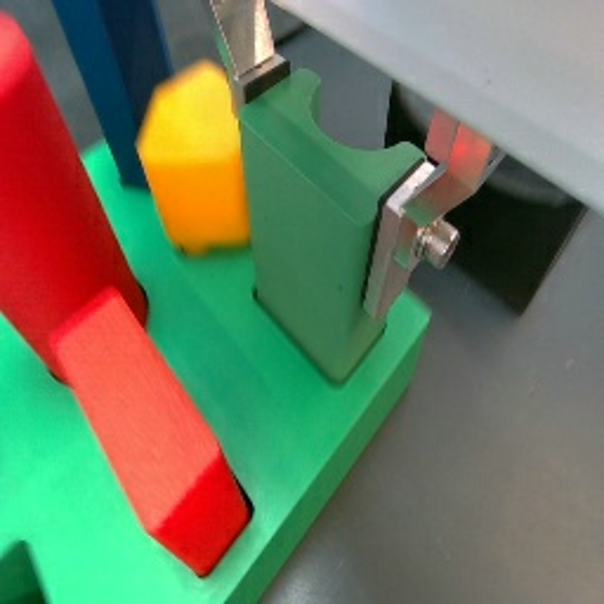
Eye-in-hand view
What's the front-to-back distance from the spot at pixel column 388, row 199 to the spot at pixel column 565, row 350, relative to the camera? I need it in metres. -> It's 0.113 m deeper.
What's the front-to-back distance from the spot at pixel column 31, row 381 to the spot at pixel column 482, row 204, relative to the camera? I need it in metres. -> It's 0.050 m deeper.
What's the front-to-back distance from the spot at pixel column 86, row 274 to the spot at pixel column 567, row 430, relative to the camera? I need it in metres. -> It's 0.057 m deeper.
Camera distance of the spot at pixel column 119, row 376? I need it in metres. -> The camera is 0.116 m from the spot at pixel column 119, row 376.
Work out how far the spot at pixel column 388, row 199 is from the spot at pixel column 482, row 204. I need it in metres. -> 0.142 m
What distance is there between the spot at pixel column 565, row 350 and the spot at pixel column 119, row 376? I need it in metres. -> 0.249 m
